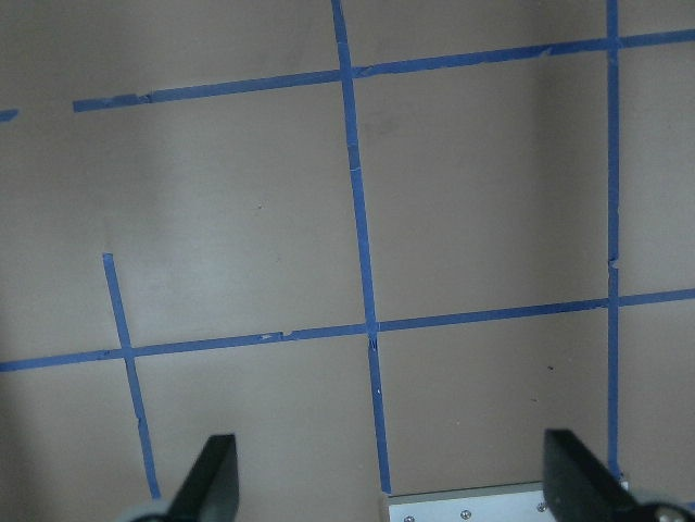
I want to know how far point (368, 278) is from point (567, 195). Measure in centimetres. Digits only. 20.3
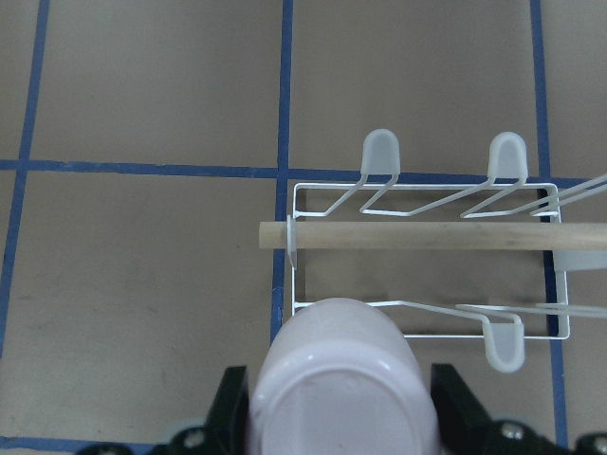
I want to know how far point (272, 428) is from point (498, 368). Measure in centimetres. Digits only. 13.9
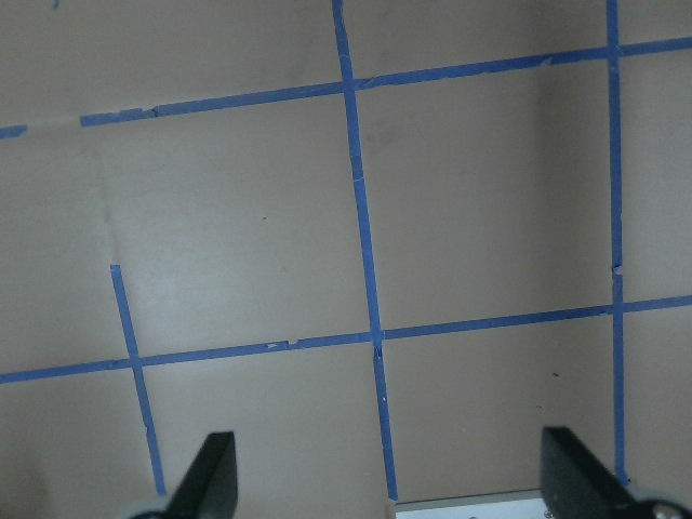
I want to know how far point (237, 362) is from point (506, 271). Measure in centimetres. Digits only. 28.3
